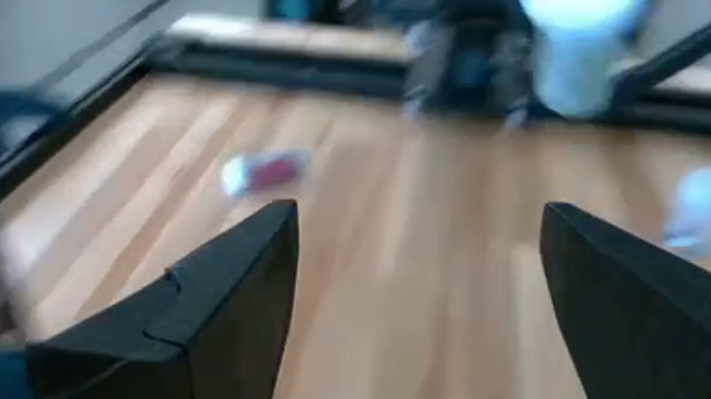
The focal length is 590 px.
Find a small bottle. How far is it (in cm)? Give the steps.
Pixel: (258, 171)
Opposite edges: (222, 181), (309, 155)
Span in the image = sqrt((309 - 222)^2 + (181 - 155)^2) = 91 px
Physical span ≈ 8.0 cm
Depth = focal length * physical span / span in the image = 590 * 8.0 / 91 = 51.9 cm
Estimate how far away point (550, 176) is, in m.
0.527
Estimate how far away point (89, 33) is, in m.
2.773
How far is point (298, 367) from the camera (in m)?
0.350
